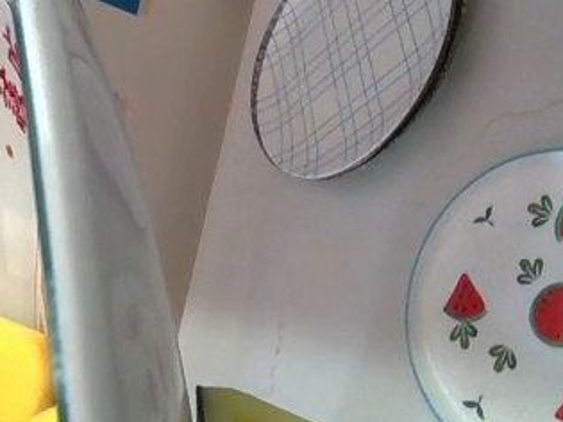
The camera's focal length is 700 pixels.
Query: Let me know whether the point at (553,353) is farther from the camera than 40 centimeters.
Result: Yes
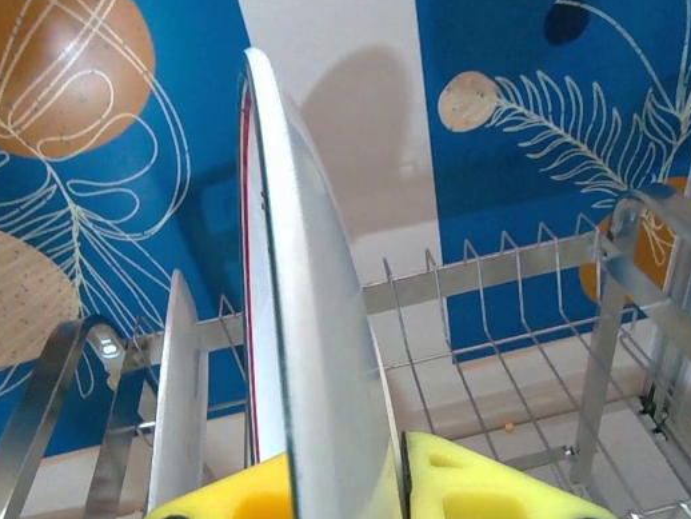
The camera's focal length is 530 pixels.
Query: Let me know whether the point at (599,236) is farther from the camera than 95 centimeters.
Result: No
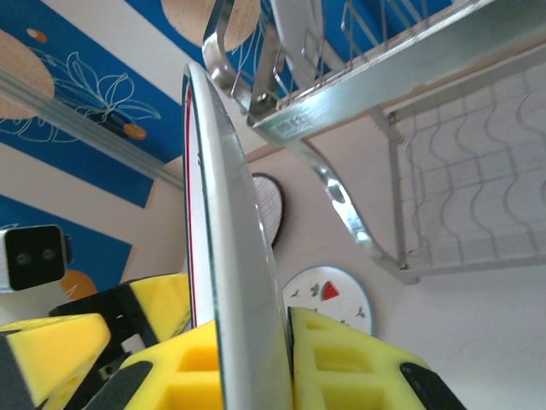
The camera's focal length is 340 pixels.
Query: Let me know whether the point at (515,222) is farther from the camera than 60 centimeters.
Result: No
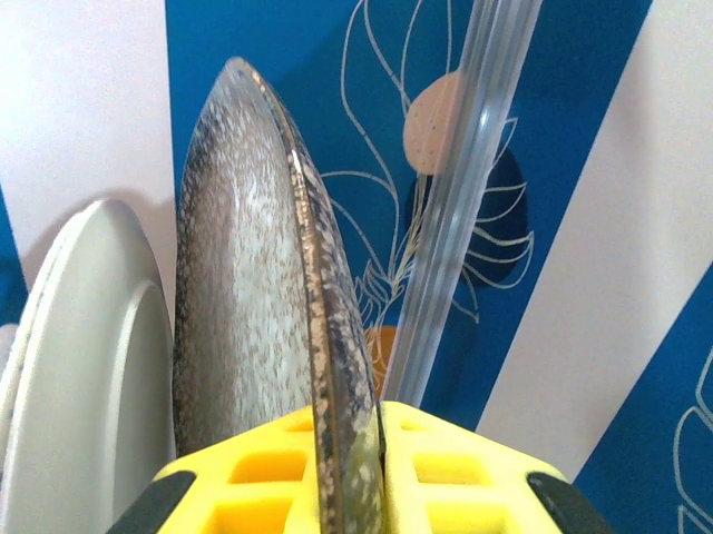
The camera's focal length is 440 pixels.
Query: Let me know whether the point at (536,23) is farther from the camera than 10 centimeters.
Result: Yes
